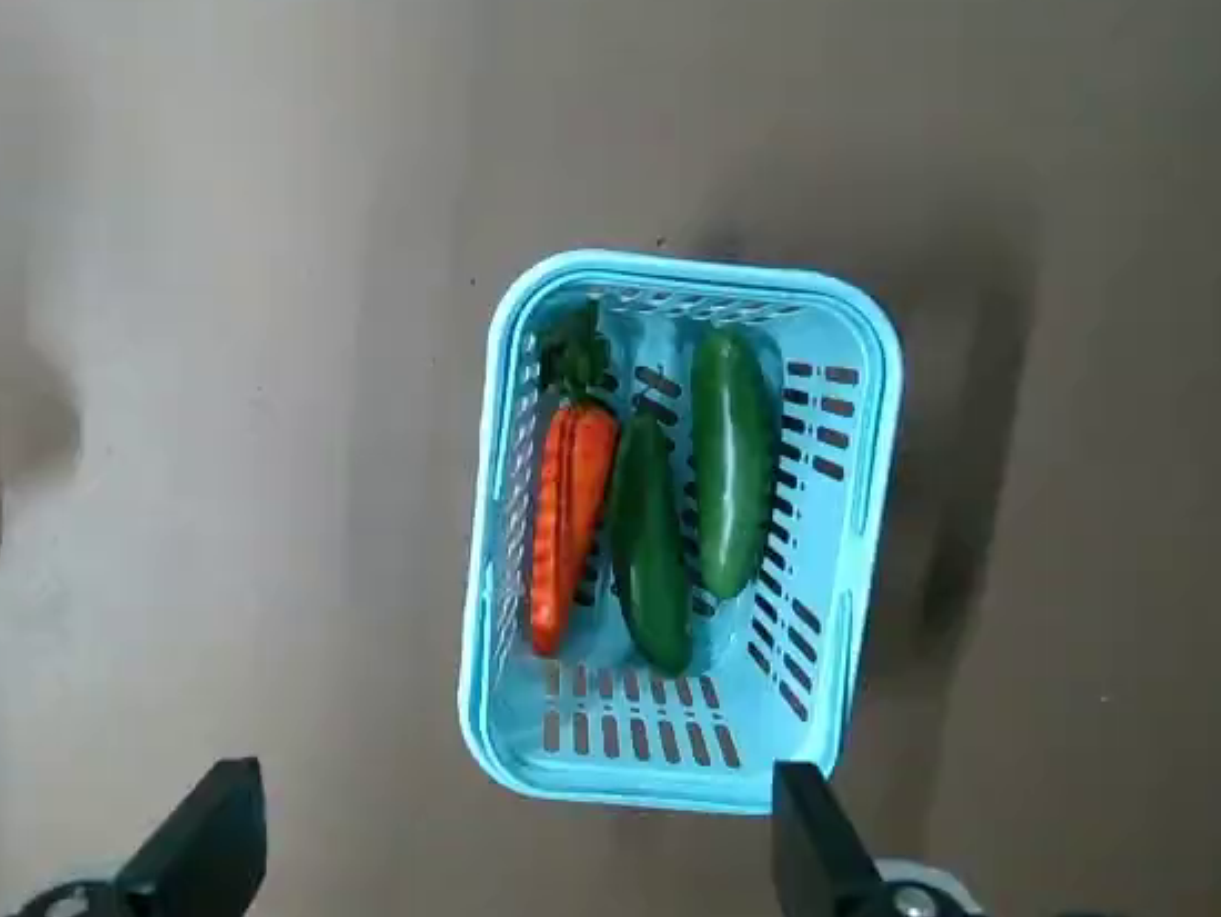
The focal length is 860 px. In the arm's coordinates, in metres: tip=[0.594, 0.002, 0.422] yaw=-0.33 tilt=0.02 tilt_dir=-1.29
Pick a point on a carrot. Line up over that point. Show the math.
Carrot: at (569, 520)
Going straight down, the gripper lands at: (551, 474)
Error right in the picture ~ 0.010 m
Error up in the picture ~ -0.030 m
Picture right, in the arm's axes = (cos(yaw), sin(yaw)) = (cos(-0.33), sin(-0.33)) = (0.946, -0.324)
Picture up, in the arm's axes = (-sin(yaw), cos(yaw)) = (0.324, 0.946)
Move = error right * picture right + error up * picture up = 0.010 * (0.946, -0.324) + (-0.030) * (0.324, 0.946) = (0.000, -0.032) m
Target = tip + move = (0.594, 0.002) + (0.000, -0.032) = (0.594, -0.030) m
Length of the move = sqrt(0.000**2 + (-0.032)**2) = 0.032 m
Lined up already (within 0.02 m)? 0.032 >= 0.02, so no
